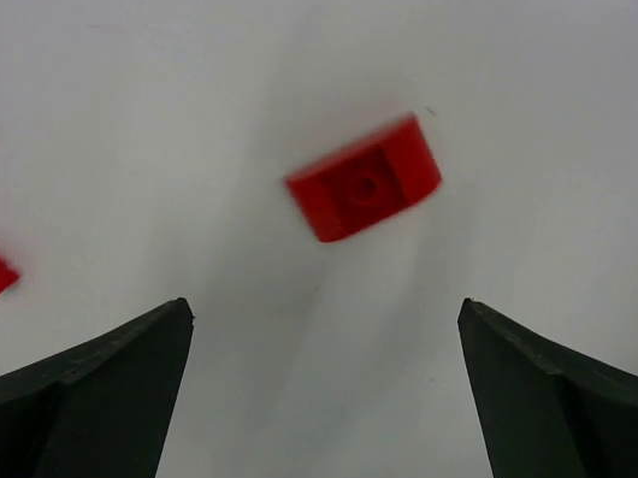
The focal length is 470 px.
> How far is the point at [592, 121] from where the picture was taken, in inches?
That's 7.6 inches.
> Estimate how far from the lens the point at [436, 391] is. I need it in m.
Close to 0.260 metres.
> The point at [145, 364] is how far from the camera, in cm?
The camera is 11.7 centimetres from the point at [145, 364].
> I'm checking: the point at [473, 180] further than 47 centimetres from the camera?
Nope.
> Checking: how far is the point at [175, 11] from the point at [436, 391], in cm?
Looks like 22.4 centimetres.
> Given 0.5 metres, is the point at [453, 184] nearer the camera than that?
Yep.
